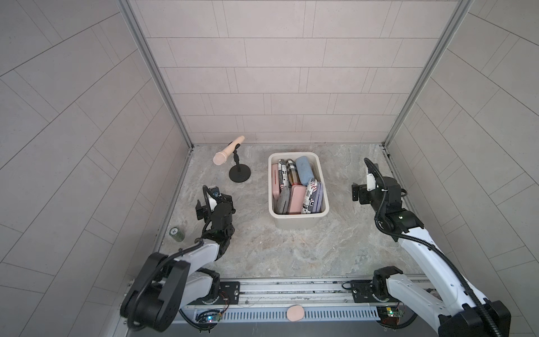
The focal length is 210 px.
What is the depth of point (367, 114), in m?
1.12
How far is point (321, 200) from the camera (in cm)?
81.4
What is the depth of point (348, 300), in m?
0.73
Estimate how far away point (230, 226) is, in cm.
69.5
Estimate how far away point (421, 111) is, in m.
0.97
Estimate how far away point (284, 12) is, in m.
0.76
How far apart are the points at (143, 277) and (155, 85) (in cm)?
82.2
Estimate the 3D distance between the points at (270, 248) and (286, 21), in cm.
88.8
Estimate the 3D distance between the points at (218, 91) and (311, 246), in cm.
82.3
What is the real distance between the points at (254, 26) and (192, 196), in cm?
78.6
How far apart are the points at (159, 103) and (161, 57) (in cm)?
20.3
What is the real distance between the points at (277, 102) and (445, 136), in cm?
74.5
